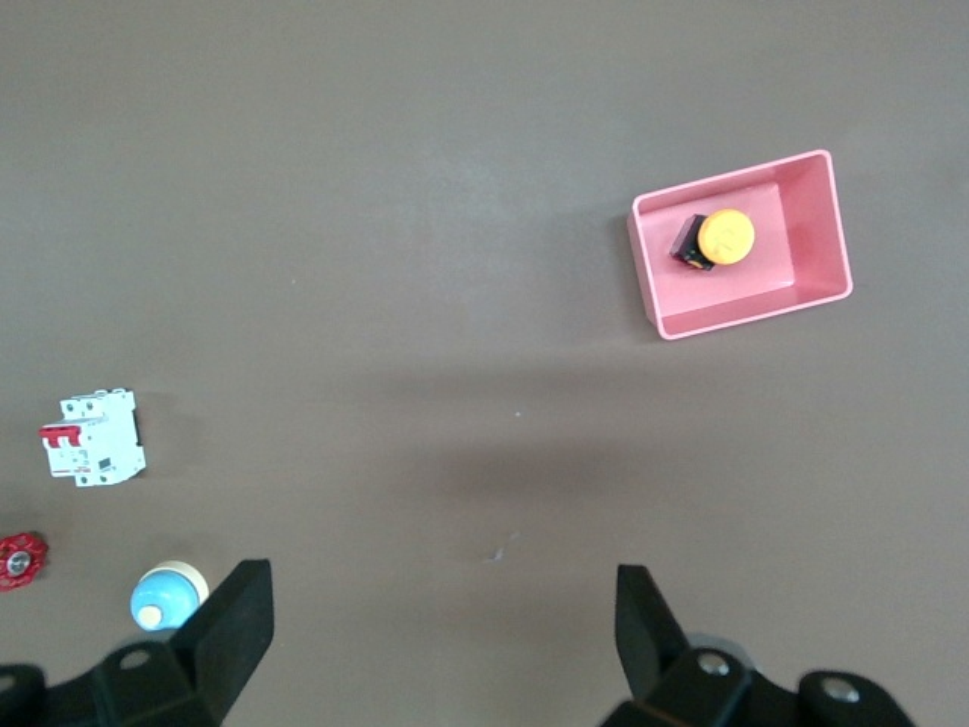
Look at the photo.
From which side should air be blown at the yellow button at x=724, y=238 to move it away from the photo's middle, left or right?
left
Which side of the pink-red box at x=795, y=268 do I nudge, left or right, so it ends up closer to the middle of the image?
right
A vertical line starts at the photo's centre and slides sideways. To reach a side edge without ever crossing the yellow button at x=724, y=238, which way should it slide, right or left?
left
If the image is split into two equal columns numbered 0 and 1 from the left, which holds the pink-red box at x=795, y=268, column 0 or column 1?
column 1
